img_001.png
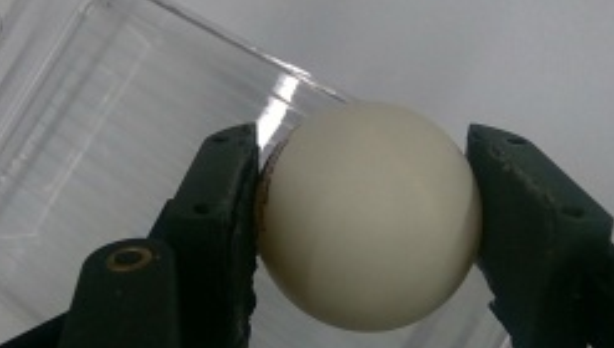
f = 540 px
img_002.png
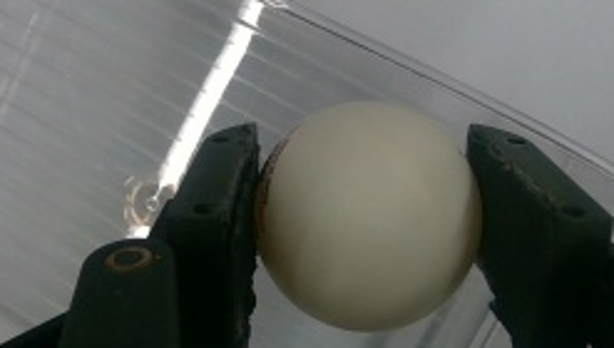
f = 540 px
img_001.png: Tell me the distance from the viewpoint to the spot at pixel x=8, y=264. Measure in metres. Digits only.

0.27

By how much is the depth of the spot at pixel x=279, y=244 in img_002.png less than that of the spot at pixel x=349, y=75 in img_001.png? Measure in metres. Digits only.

0.16

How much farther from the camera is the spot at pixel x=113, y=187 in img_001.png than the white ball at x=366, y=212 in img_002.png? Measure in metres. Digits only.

0.18

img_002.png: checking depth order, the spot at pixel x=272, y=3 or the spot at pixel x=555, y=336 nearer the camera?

spot at pixel x=555, y=336

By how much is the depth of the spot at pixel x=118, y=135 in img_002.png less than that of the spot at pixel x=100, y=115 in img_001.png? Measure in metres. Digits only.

0.06

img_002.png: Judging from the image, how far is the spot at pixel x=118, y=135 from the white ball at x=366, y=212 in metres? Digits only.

0.16

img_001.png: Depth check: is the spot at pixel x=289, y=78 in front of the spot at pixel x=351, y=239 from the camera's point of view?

no

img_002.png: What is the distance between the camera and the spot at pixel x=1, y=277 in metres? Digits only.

0.23

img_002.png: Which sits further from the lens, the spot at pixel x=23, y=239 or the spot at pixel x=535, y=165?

spot at pixel x=23, y=239

